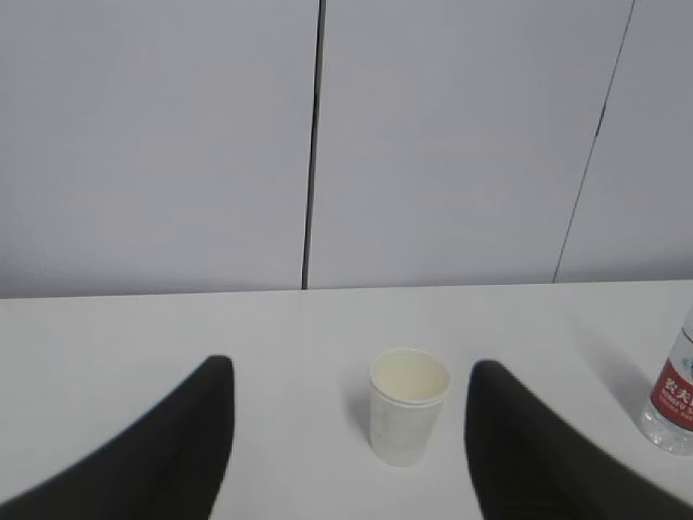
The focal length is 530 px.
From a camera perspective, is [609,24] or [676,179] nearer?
[609,24]

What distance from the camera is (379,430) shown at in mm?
466

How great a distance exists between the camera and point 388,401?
1.442 ft

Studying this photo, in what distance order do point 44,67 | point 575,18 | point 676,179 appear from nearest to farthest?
1. point 44,67
2. point 575,18
3. point 676,179

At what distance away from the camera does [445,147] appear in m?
0.687

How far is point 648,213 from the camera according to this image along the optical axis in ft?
2.626

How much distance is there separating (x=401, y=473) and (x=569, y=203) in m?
0.474

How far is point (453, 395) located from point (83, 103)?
1.671 feet

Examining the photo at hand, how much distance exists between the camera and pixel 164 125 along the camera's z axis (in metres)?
0.612

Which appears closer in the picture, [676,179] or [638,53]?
[638,53]

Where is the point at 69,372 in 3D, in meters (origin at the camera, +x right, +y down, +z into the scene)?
(-0.285, 0.134, 0.553)

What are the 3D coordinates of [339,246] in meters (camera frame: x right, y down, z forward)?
(-0.010, 0.006, 0.720)

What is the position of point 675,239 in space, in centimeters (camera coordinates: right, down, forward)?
(50.9, -0.3, 83.3)

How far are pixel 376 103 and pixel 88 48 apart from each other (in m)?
0.319

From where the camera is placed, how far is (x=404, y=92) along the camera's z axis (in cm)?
64.4

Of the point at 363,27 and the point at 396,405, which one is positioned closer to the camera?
the point at 396,405

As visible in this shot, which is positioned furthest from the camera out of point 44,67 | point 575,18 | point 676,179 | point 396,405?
point 676,179

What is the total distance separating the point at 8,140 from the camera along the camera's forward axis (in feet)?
1.943

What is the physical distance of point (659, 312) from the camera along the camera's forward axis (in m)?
0.751

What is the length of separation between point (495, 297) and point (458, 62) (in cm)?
32.2

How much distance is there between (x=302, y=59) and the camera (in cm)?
60.5

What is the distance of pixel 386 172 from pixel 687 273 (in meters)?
0.553

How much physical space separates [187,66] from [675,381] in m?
0.585
